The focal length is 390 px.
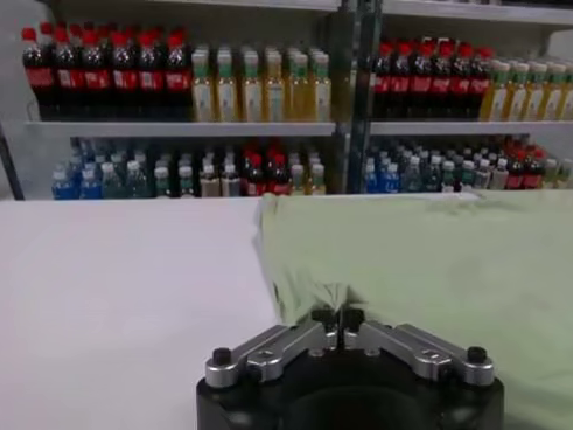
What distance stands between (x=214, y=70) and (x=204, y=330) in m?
1.001

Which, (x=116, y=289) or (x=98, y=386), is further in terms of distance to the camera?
(x=116, y=289)

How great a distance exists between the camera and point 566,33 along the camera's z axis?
146.8 cm

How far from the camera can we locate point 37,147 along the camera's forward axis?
122.8 centimetres

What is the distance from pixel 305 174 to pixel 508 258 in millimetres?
942

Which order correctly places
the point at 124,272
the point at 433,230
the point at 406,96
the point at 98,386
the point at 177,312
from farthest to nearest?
1. the point at 406,96
2. the point at 433,230
3. the point at 124,272
4. the point at 177,312
5. the point at 98,386

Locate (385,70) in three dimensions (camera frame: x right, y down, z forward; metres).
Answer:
(0.313, -0.451, 1.194)

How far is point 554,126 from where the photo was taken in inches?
51.31

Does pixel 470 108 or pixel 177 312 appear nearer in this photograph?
pixel 177 312

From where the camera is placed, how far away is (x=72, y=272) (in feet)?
1.255

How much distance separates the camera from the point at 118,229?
45.6 cm

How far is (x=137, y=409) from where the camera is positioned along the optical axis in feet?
0.837

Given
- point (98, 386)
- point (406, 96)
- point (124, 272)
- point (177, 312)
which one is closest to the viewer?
point (98, 386)

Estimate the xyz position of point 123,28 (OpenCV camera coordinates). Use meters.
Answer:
(-0.501, -0.572, 1.224)

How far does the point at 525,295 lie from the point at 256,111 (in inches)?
38.49

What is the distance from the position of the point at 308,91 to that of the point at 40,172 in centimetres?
86.4

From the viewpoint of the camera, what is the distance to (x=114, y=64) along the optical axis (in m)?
1.098

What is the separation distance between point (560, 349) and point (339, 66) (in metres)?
1.017

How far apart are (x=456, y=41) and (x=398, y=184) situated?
603 millimetres

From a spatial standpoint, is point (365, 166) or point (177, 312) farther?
point (365, 166)

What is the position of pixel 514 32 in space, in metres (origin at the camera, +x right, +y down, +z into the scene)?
(0.921, -0.738, 1.497)

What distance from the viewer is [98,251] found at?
0.416 metres

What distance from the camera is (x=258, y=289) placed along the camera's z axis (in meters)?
0.366
